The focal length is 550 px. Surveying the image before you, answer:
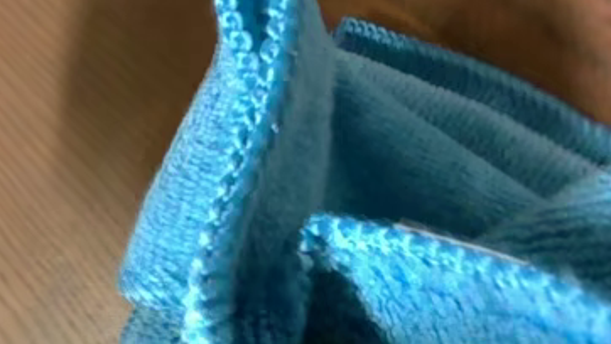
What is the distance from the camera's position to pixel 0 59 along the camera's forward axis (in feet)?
0.65

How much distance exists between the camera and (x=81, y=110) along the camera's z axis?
0.595 ft

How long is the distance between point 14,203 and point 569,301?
0.17 m

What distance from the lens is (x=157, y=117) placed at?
17.1cm

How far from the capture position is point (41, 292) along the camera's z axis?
0.574ft

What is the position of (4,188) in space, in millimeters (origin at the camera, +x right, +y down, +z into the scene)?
(-110, 6, 188)

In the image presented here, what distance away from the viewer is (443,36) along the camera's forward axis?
0.15 meters

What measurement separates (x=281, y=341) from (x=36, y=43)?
0.537 feet

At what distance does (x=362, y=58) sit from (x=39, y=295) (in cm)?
13.0

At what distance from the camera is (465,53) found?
0.14 metres

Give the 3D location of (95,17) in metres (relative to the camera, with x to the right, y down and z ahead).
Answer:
(-0.074, -0.055, 0.186)

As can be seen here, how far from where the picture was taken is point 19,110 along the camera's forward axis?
0.627ft

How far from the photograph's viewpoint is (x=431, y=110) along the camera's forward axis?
132mm

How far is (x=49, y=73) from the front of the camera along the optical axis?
0.621 ft

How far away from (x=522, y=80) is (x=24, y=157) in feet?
0.53

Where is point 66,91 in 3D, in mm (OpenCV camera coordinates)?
(-84, -28, 185)
